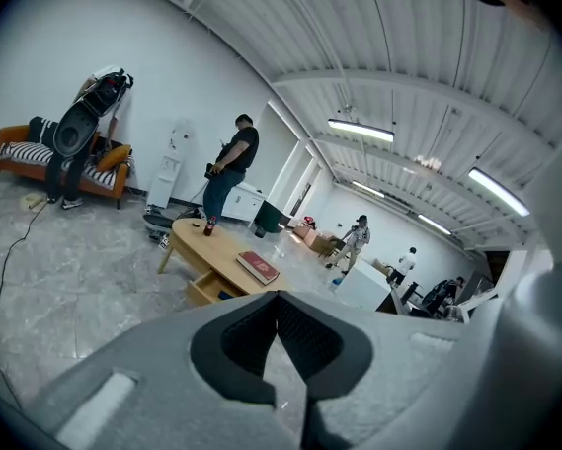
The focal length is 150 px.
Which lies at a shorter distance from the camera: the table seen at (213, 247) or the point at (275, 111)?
table seen at (213, 247)

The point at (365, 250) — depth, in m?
4.91

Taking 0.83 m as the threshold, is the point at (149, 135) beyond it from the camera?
yes

